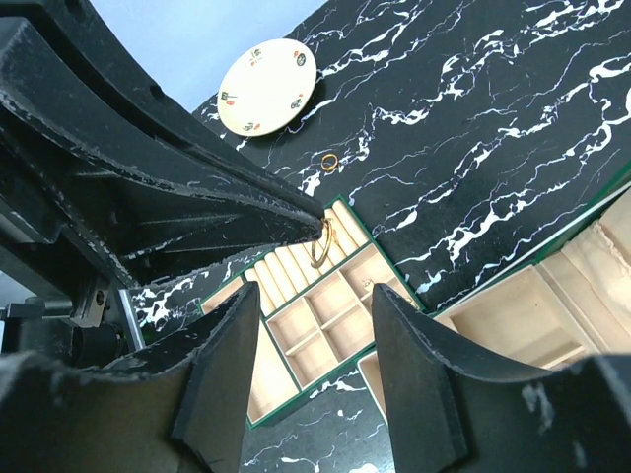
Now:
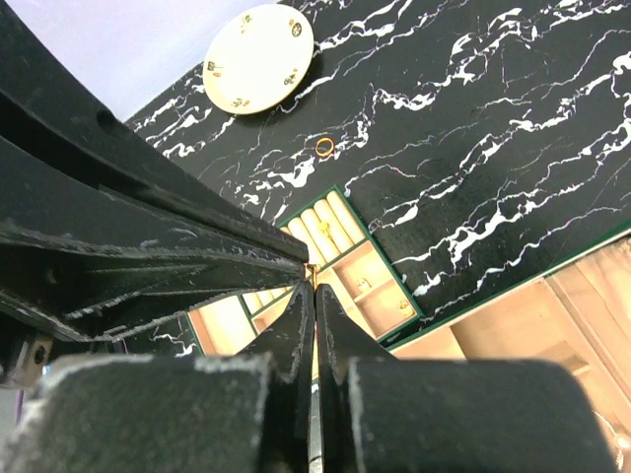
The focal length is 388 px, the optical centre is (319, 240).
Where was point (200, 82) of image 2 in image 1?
[215, 110]
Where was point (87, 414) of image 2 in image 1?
on the gripper
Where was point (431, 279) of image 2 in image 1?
[432, 277]
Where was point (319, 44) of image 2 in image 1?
[322, 71]
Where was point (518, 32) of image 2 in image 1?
[501, 50]
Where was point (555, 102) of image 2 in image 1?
[539, 110]
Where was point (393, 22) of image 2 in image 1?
[388, 48]
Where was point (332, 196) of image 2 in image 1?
[337, 205]
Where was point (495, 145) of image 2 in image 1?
[485, 151]
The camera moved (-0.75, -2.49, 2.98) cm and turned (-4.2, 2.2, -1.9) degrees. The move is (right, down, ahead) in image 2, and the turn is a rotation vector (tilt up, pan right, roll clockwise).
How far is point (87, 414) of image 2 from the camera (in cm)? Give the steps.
Match in image 1: it moves with the camera, so can't triangulate
Estimated depth ≈ 3.1 cm
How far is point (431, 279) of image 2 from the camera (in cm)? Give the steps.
Match in image 1: (432, 277)
Lens distortion: small
Corrected for the turn = (432, 277) rotated by (4.2, -2.2, 1.9) degrees = (415, 252)
Parallax in y = 252 - 279 = -27 px
Pixels from centre = 252 - 240 = 12 px
Depth = (focal length · move down - pixels from centre · move ahead) / parallax = (388 · (-2.49) - 12 · 2.98) / (-27) = (-966.12 - 35.76) / (-27) = -1001.88 / (-27) = 37.1 cm
